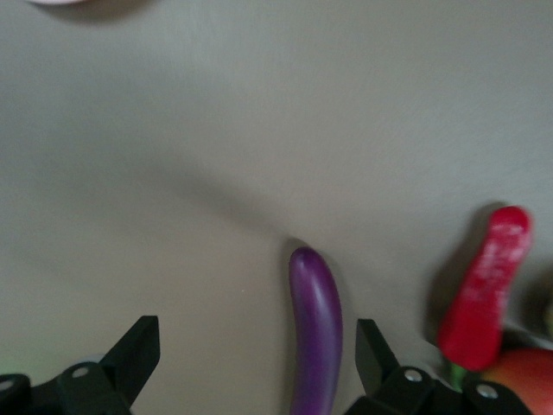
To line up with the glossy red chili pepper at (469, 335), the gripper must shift right.
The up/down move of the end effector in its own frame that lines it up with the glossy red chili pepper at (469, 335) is 5 centimeters down.
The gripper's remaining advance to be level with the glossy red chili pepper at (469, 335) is 10 centimeters.
